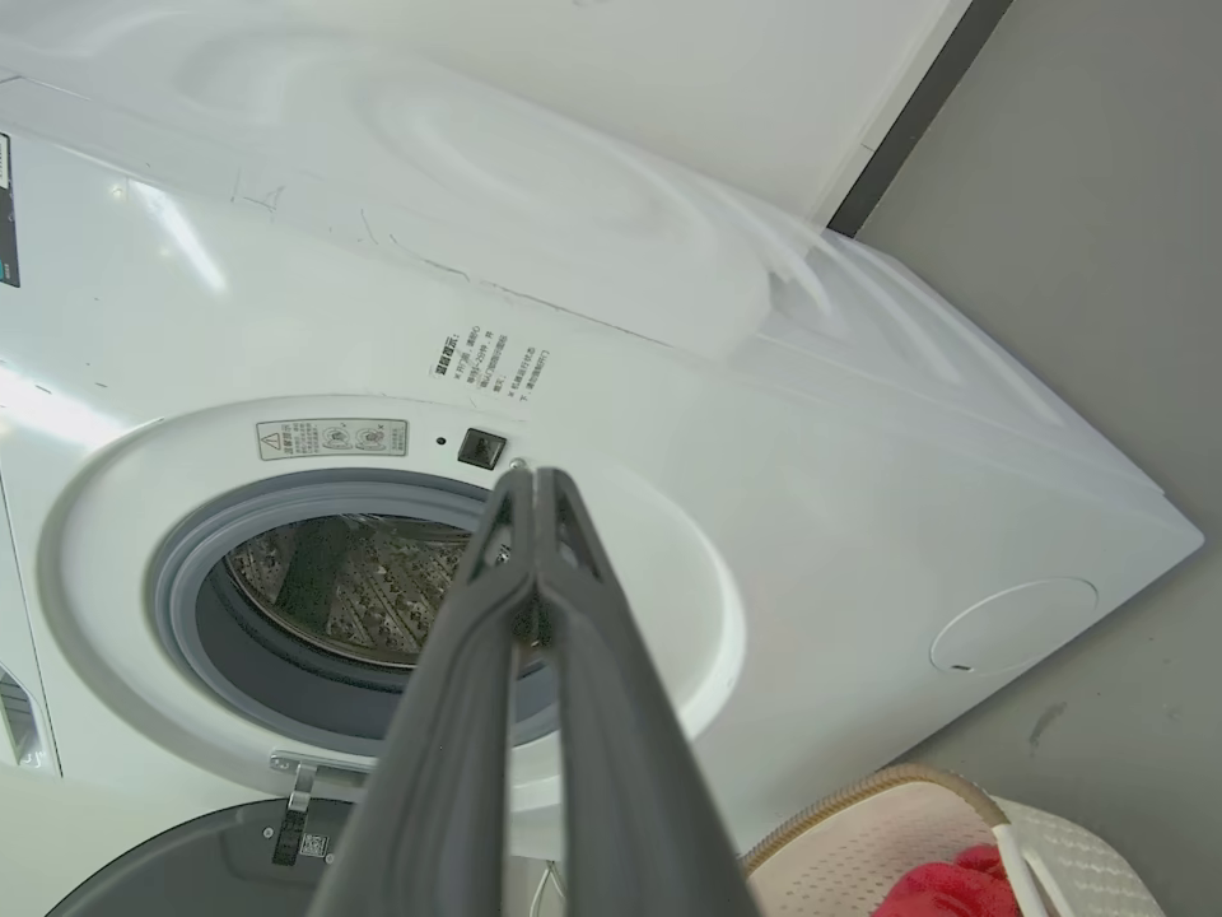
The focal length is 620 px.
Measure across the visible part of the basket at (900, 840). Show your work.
True span ≈ 22.5 cm
Edge pixels: (761, 840), (1101, 840)
Span in pixels = 1101 - 761 = 340 px
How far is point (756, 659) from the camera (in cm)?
44.0
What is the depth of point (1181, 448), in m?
0.43
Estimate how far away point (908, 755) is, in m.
0.56
